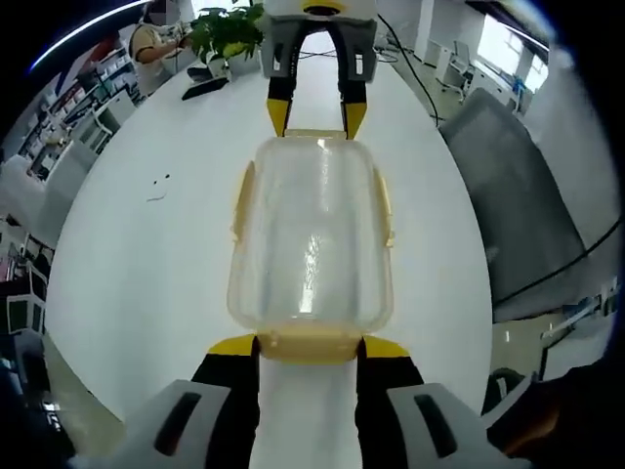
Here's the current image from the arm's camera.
Judge whether the spot at pixel x=338, y=159 lies more than 14cm away from the camera. True or false?
True.
Distance of the spot at pixel x=197, y=333 from the lens? (in centimetres)
22
Please tell me the depth of the spot at pixel x=444, y=299 as seen from the camera. (in centimetres)
22
Need the closer of the spot at pixel x=174, y=114 and the spot at pixel x=143, y=179 to the camera.
spot at pixel x=143, y=179
How far does the spot at pixel x=459, y=232 lie from the point of view of this shot? (in centimetres)
26
Give me the range from the camera to the spot at pixel x=178, y=149. (in centimetres)
37
Estimate the real-world distance between the spot at pixel x=444, y=299 and the spot at pixel x=338, y=159. (in centimetres)
22
Give an estimate of the distance between the spot at pixel x=459, y=232 and the spot at pixel x=178, y=149. (in centimetres)
58
